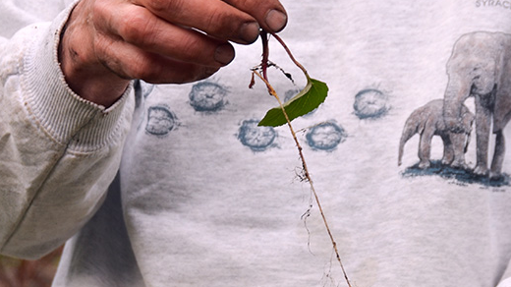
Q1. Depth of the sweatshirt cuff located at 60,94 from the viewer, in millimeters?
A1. The camera is 638 millimeters from the sweatshirt cuff located at 60,94.

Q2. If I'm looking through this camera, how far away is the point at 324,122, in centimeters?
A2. About 71.2 centimeters.

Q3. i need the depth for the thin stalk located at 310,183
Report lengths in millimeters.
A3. Approximately 661 millimeters.

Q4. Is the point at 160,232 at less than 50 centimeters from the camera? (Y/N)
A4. N.

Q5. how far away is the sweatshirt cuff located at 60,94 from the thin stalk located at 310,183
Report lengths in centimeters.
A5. Around 15.3 centimeters, point to point.

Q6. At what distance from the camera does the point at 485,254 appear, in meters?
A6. It's about 0.692 meters away.

